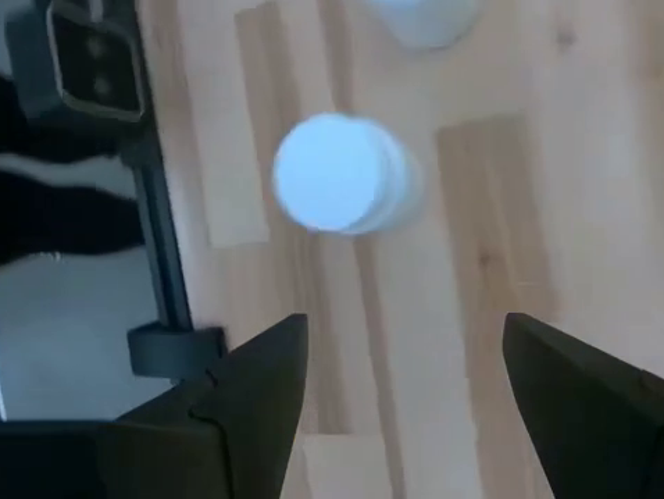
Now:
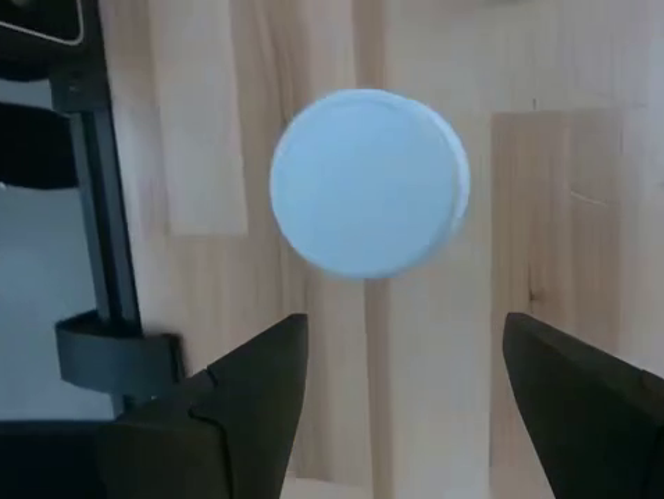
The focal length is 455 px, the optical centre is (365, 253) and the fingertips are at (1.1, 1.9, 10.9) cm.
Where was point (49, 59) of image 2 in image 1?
[121, 127]
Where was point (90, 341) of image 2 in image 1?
[154, 339]
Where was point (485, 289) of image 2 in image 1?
[446, 260]
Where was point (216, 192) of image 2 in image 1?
[243, 211]
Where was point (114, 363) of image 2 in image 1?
[172, 354]
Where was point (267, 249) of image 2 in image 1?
[284, 251]
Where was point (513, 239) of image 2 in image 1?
[462, 220]
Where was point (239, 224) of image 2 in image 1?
[262, 235]
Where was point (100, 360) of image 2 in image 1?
[162, 353]
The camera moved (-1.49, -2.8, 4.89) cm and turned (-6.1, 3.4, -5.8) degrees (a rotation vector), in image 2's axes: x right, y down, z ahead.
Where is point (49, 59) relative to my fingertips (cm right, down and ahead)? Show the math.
Match in image 1: (121, 127)
Lens distortion: small
With the camera's turn undone = (121, 127) rotated by (6.1, -3.4, 5.8) degrees = (92, 40)
Shift in x = 92 - 49 = 43 px
Pixels from centre = 92 - 365 = -273 px
Depth = (focal length · move right - pixels from centre · move ahead) / shift = (455 · (-1.49) - (-273) · 4.89) / 43 = (-677.95 - (-1334.97)) / 43 = 657.02 / 43 = 15.3 cm
Right of the camera ≈ -10.8 cm
Down from the camera ≈ -6.6 cm
From the fingertips = (right, down, depth) - fingertips = (-10.8, -6.6, 15.3) - (1.1, 1.9, 10.9) = (-11.9, -8.5, 4.4) cm
If I closed now, would that point be between the fingertips? no
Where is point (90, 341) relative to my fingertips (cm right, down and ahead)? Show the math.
Match in image 1: (154, 339)
Lens distortion: small
With the camera's turn undone = (154, 339) rotated by (6.1, -3.4, 5.8) degrees = (118, 268)
Shift in y = 268 - 341 = -73 px
Pixels from centre = 268 - 253 = 15 px
Depth = (focal length · move down - pixels from centre · move ahead) / shift = (455 · (-2.8) - 15 · 4.89) / (-73) = (-1274 - 73.35) / (-73) = -1347.35 / (-73) = 18.5 cm
Right of the camera = (x - centre x) · depth / focal length = (90 - 365) · 18.5 / 455 = -11.2 cm
Down from the camera = (y - centre y) · depth / focal length = (341 - 253) · 18.5 / 455 = 3.6 cm
From the fingertips = (right, down, depth) - fingertips = (-11.2, 3.6, 18.5) - (1.1, 1.9, 10.9) = (-12.3, 1.7, 7.6) cm
If I closed now, would that point be between the fingertips? no
